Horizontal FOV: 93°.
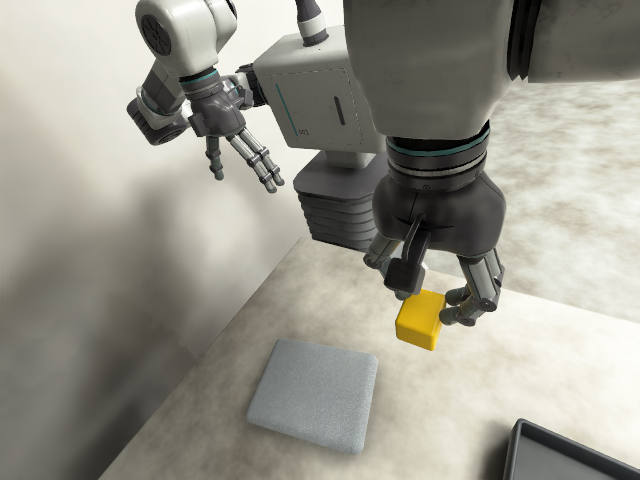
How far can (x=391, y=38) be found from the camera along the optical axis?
0.423 ft

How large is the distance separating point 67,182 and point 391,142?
108.9 cm

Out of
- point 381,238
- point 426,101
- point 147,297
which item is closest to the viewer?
point 426,101

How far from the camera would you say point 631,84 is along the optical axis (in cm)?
274.5

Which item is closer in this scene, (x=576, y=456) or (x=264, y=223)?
(x=576, y=456)

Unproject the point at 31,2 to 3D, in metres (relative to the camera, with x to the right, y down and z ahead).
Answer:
(-0.738, -0.608, 0.774)

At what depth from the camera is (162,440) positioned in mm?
547

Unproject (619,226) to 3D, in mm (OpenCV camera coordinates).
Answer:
(1657, -75, 1673)

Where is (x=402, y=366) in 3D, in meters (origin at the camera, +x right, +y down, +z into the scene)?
(0.149, 0.228, 0.545)

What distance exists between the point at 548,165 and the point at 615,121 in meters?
0.816

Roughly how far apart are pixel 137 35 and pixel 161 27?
0.831 m

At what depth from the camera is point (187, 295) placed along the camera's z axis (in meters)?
1.350

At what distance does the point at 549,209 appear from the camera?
1880 mm

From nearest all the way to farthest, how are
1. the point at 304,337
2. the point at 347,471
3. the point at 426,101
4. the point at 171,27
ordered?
the point at 426,101, the point at 171,27, the point at 347,471, the point at 304,337

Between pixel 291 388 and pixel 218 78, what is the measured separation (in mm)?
516

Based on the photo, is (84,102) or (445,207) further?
(84,102)

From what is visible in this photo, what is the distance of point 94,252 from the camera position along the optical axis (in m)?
1.010

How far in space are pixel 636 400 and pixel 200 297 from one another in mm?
1409

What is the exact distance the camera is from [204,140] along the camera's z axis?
4.133 feet

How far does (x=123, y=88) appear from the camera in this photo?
38.61 inches

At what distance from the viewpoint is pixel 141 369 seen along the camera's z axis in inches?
48.84

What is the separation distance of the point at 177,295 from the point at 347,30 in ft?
4.496

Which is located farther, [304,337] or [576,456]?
[304,337]
